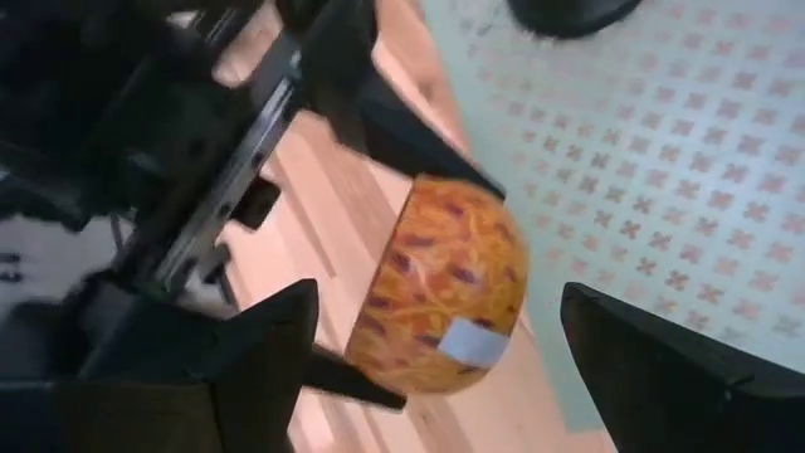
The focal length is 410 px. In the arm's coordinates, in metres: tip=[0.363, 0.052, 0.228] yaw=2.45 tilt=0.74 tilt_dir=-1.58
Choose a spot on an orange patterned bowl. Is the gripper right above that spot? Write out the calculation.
Orange patterned bowl: at (443, 283)
Going straight down, the gripper lands at: (442, 297)
Error right in the picture ≈ 0.007 m
Error up in the picture ≈ 0.003 m
Picture right, in the arm's axes = (cos(yaw), sin(yaw)) = (cos(2.45), sin(2.45)) = (-0.770, 0.638)
Picture up, in the arm's axes = (-sin(yaw), cos(yaw)) = (-0.638, -0.770)
Move = error right · picture right + error up · picture up = 0.007 · (-0.770, 0.638) + 0.003 · (-0.638, -0.770) = (-0.007, 0.002) m
New position = tip + move = (0.363, 0.052) + (-0.007, 0.002) = (0.356, 0.054) m
Distance to move = √((-0.007)² + 0.002²) = 0.007 m
Lined up (within 0.02 m)? 0.007 < 0.02, so yes
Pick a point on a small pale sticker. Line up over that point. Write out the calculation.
Small pale sticker: at (469, 340)
Going straight down, the gripper lands at: (442, 297)
Error right in the picture ≈ 0.010 m
Error up in the picture ≈ -0.010 m
Picture right, in the arm's axes = (cos(yaw), sin(yaw)) = (cos(2.45), sin(2.45)) = (-0.770, 0.638)
Picture up, in the arm's axes = (-sin(yaw), cos(yaw)) = (-0.638, -0.770)
Move = error right · picture right + error up · picture up = 0.010 · (-0.770, 0.638) + (-0.010) · (-0.638, -0.770) = (-0.001, 0.014) m
New position = tip + move = (0.363, 0.052) + (-0.001, 0.014) = (0.362, 0.066) m
Distance to move = √((-0.001)² + 0.014²) = 0.014 m
Lined up already (within 0.02 m)? 0.014 < 0.02, so yes
